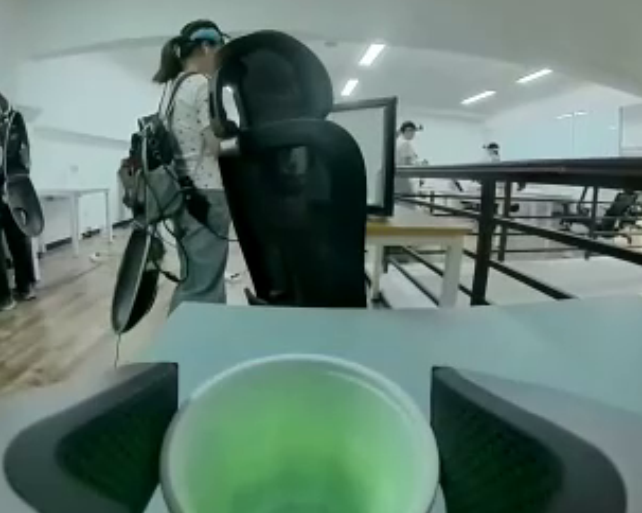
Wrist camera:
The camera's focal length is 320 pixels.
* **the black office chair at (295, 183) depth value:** 0.49 metres
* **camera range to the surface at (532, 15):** 2.47 metres
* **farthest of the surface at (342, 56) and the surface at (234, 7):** the surface at (342, 56)
